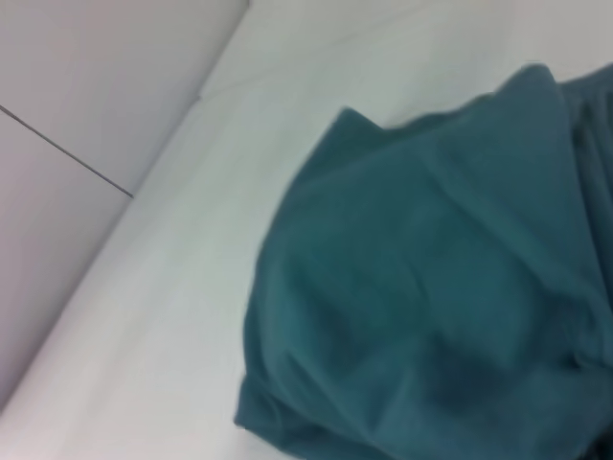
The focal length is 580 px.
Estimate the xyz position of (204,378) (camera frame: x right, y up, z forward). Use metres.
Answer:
(-0.084, -0.113, 0.453)

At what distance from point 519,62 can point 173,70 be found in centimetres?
65.8

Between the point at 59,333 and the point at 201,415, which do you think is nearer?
the point at 201,415

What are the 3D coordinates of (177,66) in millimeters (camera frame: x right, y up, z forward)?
(-212, 262, 919)

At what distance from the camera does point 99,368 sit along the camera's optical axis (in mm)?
629

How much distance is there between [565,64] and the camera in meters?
0.347

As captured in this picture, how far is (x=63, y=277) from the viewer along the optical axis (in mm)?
842

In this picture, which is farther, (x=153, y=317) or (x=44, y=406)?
(x=44, y=406)

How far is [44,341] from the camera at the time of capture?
0.826 metres

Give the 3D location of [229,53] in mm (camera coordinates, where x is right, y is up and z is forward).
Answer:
(-130, 283, 919)

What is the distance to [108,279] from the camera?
0.765m

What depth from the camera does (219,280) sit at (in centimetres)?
52.5

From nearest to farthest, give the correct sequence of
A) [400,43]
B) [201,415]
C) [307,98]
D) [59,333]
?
[201,415]
[400,43]
[307,98]
[59,333]

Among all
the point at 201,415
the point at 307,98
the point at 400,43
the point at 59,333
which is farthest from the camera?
the point at 59,333

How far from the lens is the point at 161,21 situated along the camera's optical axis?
900 mm

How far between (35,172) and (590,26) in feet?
2.360

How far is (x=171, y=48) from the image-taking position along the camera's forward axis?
2.994 ft

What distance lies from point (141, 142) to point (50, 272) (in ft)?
0.763

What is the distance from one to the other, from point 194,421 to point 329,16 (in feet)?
1.564

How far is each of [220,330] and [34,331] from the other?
0.474m

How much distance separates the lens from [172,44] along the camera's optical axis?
2.992 ft

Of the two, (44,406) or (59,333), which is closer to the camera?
(44,406)

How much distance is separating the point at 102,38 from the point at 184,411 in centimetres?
61.7
